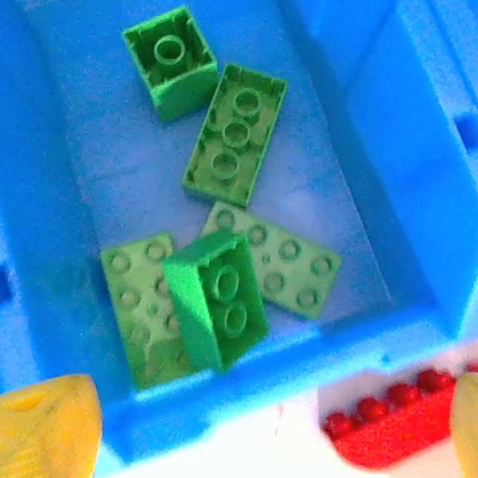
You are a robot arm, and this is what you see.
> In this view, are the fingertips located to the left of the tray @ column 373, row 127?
Yes
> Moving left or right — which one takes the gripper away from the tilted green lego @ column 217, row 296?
Right
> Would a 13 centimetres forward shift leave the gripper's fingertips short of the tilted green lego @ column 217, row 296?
No
